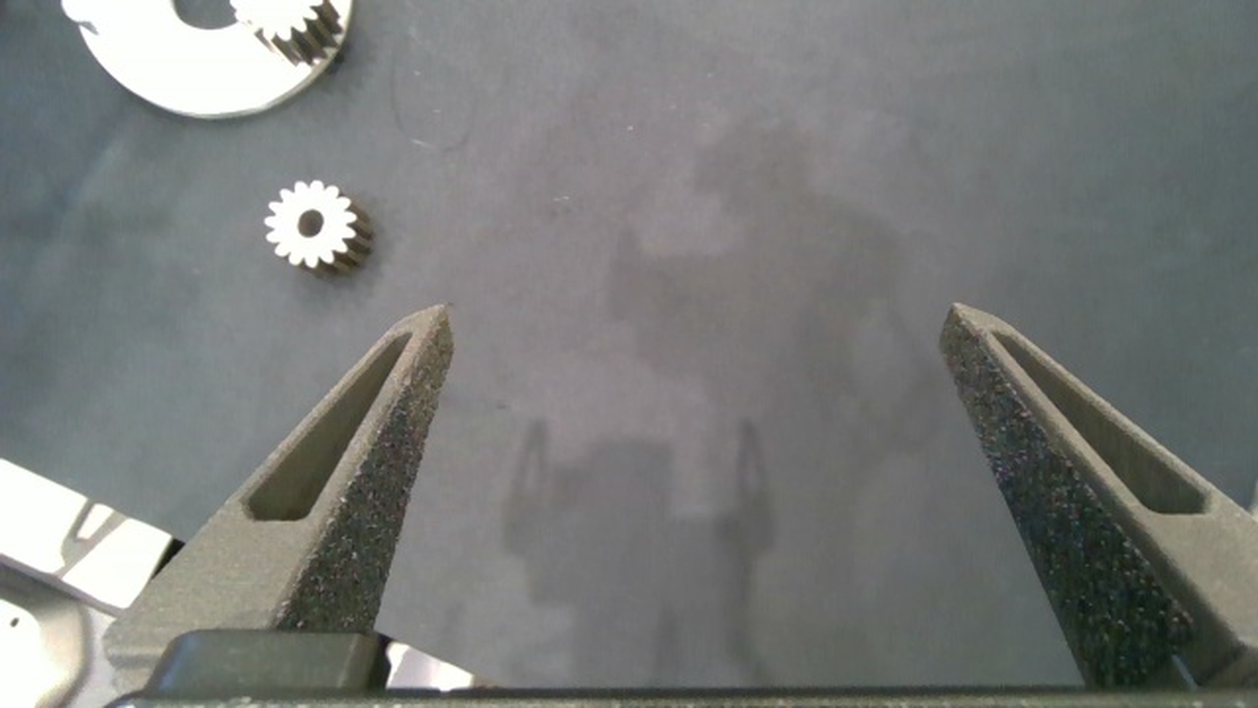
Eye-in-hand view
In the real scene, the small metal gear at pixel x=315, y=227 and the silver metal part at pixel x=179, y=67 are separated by 11.5 cm, point to point.
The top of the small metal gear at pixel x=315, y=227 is 2.5 cm above the table.
